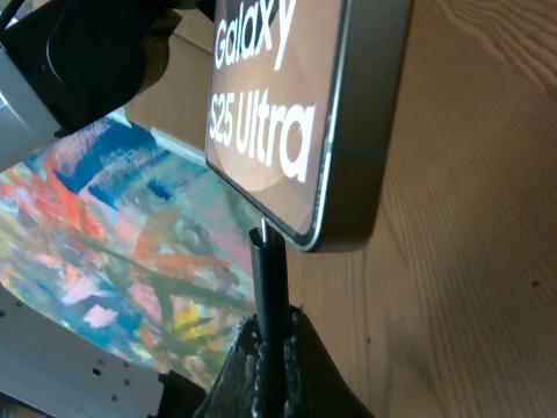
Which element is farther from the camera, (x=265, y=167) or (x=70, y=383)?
(x=70, y=383)

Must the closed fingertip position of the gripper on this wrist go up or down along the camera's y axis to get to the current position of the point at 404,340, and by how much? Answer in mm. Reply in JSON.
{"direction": "down", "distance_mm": 81}

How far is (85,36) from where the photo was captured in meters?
0.175

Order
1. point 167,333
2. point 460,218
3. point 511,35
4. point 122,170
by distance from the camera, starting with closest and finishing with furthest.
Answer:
point 460,218 → point 511,35 → point 122,170 → point 167,333

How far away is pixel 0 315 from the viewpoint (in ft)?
0.971

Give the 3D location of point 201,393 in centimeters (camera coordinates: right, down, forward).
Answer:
(-8.0, 19.0, 38.5)

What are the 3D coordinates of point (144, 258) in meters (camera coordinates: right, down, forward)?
(-0.388, 0.143, 1.076)

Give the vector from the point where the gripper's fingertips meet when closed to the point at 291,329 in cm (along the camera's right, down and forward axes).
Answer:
(0.6, -0.8, -1.3)

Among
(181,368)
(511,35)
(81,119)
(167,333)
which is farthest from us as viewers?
(181,368)

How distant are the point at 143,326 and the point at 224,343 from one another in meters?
0.285

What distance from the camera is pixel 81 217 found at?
1004mm

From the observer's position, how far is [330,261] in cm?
53.4

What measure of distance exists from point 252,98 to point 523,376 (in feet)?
0.821

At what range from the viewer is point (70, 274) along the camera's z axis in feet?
3.782

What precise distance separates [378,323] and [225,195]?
0.608 m

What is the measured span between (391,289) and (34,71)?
0.343 meters

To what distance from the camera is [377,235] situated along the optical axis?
0.449m

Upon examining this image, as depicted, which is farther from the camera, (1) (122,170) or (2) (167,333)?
(2) (167,333)

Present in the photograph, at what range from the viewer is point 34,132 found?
7.74 inches

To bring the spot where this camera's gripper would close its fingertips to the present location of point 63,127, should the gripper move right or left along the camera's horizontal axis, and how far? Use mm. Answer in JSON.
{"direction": "left", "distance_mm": 111}

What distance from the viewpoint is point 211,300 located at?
115.8 centimetres

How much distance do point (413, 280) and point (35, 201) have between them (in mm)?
1006

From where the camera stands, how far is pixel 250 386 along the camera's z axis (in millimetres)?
64

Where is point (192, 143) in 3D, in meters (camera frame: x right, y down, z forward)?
(-0.189, -0.143, 0.816)

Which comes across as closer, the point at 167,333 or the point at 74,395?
the point at 74,395

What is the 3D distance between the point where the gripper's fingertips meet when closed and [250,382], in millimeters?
30
